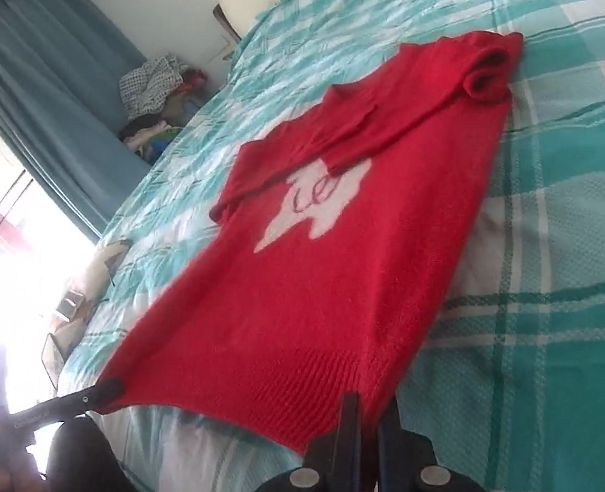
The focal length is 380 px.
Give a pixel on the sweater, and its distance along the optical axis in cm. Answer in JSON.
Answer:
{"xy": [324, 278], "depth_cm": 24.9}

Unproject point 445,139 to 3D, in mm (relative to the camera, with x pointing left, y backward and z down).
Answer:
(-102, -258, -83)

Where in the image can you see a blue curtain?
(44, 89)

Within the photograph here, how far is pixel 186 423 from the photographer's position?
0.263 meters

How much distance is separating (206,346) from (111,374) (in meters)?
0.111

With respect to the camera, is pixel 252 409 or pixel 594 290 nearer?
pixel 594 290

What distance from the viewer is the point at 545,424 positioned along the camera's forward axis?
0.379ft

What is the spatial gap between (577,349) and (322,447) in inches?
4.63

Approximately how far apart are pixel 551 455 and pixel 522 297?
0.257ft

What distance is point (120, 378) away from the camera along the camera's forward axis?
29.5 cm

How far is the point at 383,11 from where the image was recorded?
0.939 metres

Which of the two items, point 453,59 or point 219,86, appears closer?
point 453,59

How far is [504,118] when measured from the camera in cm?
24.9

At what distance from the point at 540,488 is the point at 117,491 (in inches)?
13.58

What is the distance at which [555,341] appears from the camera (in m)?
0.133

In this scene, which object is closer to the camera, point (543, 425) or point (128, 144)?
point (543, 425)

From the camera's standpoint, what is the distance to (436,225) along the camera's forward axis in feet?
0.636

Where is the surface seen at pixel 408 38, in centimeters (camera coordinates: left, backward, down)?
(-15.5, -53.2, -34.7)

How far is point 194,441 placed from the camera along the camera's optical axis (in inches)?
9.63
